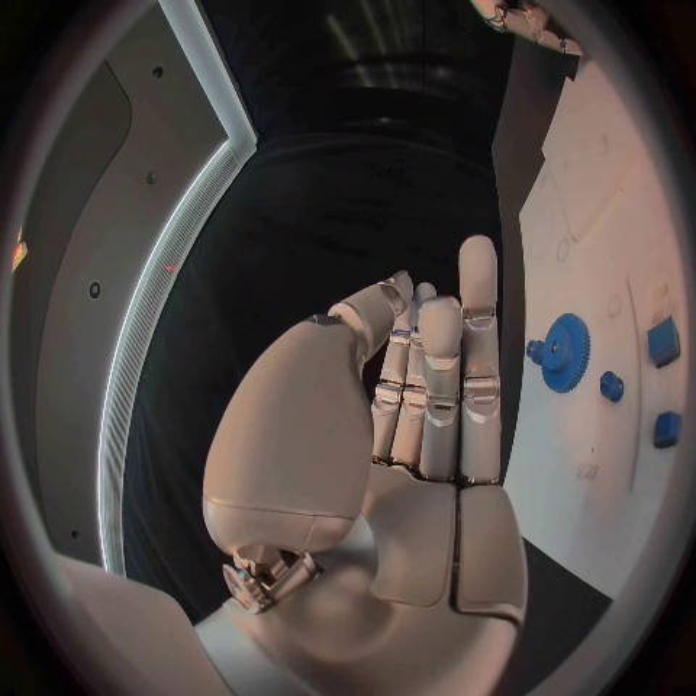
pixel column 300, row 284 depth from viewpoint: 76.1 centimeters
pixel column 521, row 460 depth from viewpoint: 15.7 centimeters
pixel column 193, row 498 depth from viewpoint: 61.9 centimeters
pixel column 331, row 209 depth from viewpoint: 84.2 centimeters
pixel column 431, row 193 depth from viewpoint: 73.7 centimeters
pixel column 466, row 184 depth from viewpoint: 70.8 centimeters
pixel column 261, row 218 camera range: 96.2 centimeters
